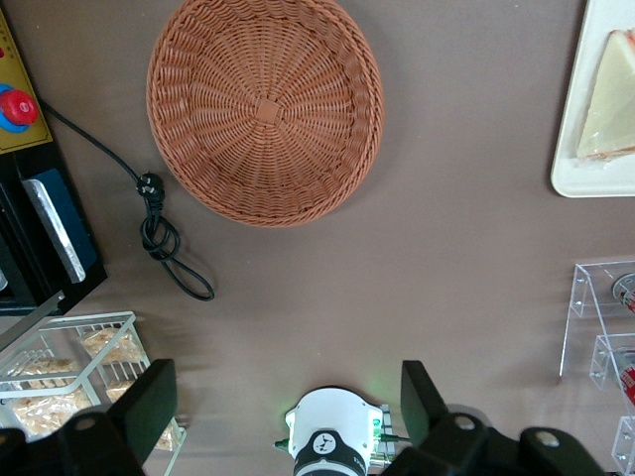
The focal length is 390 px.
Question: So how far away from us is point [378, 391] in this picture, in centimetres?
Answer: Looks like 72 centimetres.

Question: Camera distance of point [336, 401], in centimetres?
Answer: Depth: 69 centimetres.

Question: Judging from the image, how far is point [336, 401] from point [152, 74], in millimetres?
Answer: That's roughly 584 millimetres.

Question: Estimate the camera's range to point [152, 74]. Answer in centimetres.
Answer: The depth is 46 centimetres.

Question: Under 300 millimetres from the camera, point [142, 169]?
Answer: No

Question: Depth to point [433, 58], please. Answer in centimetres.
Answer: About 47 centimetres from the camera.

